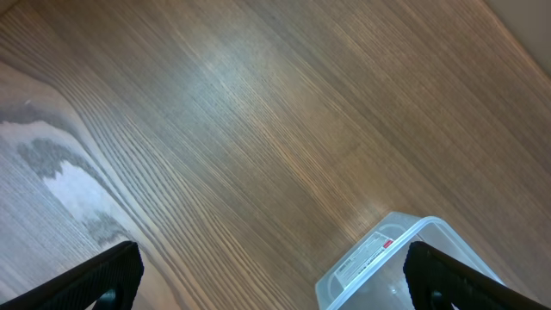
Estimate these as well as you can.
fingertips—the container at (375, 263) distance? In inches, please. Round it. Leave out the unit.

10

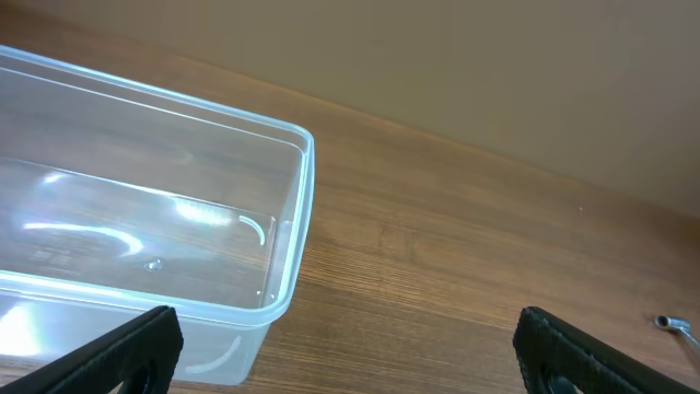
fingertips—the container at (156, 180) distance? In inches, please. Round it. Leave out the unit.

12

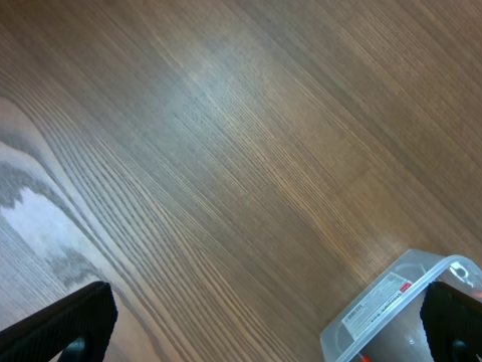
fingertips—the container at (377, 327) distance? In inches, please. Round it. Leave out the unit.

10

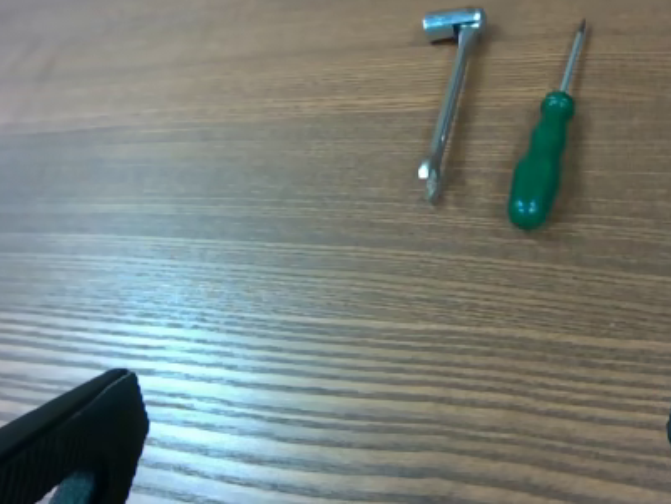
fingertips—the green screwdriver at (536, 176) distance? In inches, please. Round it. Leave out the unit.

6

